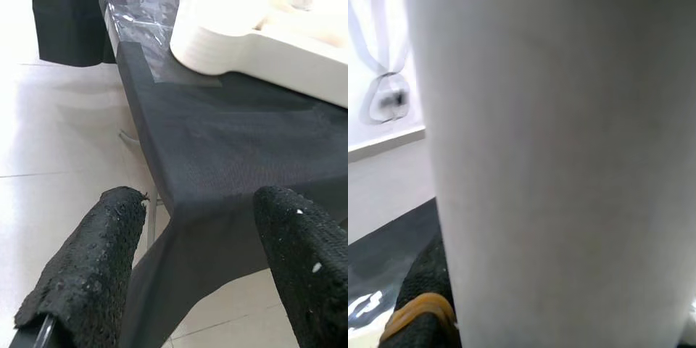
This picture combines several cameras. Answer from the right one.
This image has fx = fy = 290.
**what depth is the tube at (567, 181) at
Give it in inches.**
1.9

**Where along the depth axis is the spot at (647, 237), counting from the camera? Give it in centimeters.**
5.1

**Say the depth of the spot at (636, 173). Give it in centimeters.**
4.6

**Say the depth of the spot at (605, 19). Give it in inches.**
1.5

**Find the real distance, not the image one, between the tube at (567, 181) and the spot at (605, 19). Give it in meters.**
0.024

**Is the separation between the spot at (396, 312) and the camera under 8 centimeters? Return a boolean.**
true

